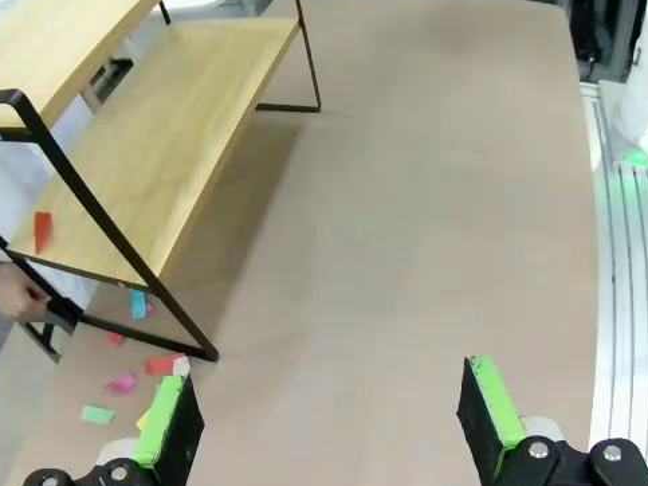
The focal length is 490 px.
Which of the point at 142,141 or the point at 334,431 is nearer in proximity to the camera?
the point at 334,431

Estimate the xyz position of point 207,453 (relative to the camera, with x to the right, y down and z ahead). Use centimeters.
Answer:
(-11.4, 21.1, 44.8)

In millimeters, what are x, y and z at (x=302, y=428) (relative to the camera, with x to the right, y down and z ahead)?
(-19, 181, 453)

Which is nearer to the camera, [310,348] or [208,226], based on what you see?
[310,348]

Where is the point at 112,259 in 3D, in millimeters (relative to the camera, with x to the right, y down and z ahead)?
(-186, 15, 401)

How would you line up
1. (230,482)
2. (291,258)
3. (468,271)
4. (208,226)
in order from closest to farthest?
(230,482), (468,271), (291,258), (208,226)

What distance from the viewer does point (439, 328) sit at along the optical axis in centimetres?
49.3

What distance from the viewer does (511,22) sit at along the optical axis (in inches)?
31.30

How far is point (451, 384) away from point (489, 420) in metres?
0.371

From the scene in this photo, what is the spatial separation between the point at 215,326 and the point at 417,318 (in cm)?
22.2

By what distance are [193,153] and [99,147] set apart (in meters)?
0.127

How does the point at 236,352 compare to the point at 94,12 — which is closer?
the point at 94,12

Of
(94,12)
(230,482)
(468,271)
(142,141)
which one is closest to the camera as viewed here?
(94,12)

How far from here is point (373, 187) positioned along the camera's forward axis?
61.2cm

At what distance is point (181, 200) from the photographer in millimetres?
426

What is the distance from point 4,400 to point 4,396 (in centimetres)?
1.7

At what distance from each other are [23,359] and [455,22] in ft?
5.678

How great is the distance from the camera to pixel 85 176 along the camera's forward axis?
0.470m

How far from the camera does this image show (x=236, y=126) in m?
0.473

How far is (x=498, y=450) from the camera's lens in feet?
0.326

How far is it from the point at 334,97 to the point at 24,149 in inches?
18.76

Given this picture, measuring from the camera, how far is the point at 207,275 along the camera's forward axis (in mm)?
572

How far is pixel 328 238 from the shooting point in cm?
57.7
